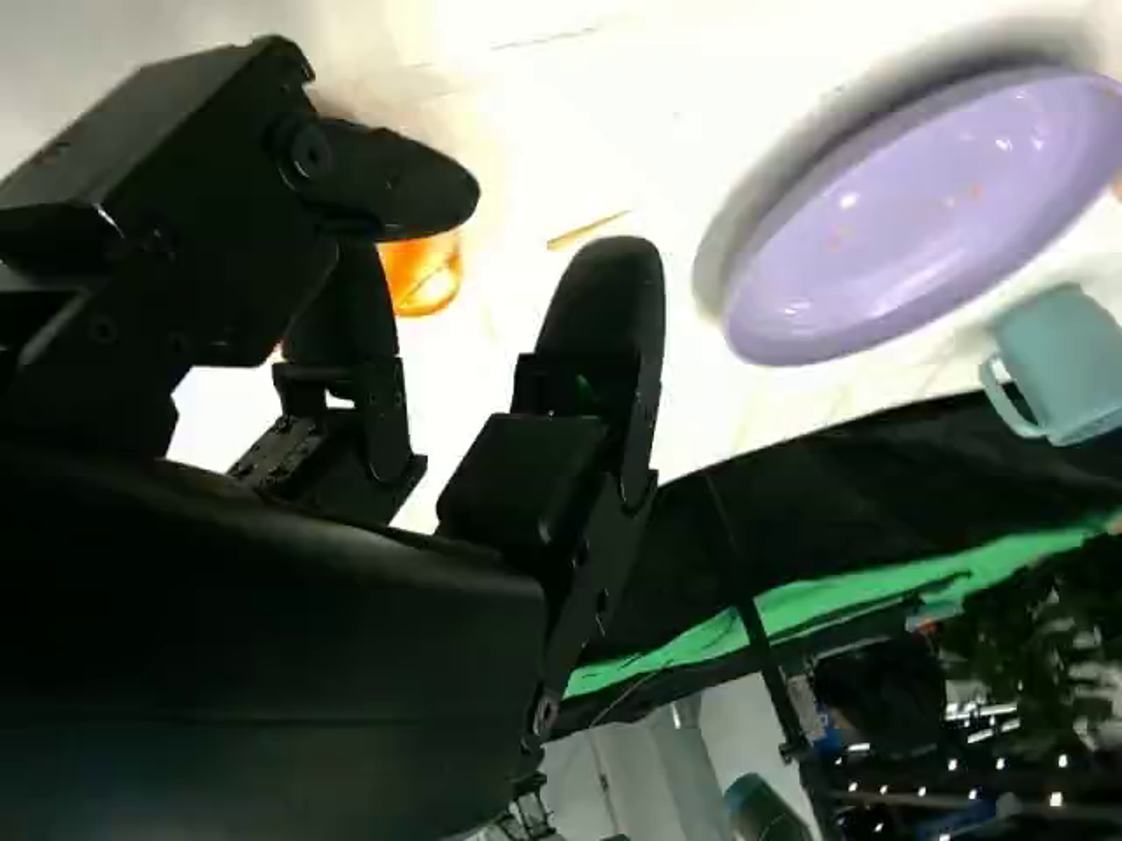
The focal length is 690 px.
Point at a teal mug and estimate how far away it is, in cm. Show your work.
Position in the image: (1063, 370)
Edge pixels: (1050, 289), (1050, 444)
Size in the image = 444 - 289 = 155 px
True size: about 11.0 cm
Depth = focal length * true size / size in the image = 690 * 11.0 / 155 = 49.0 cm
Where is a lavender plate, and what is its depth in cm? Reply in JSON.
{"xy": [910, 228], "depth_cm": 35.0}
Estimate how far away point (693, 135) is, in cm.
25.6
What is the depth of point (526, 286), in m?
0.305
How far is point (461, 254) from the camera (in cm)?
27.8
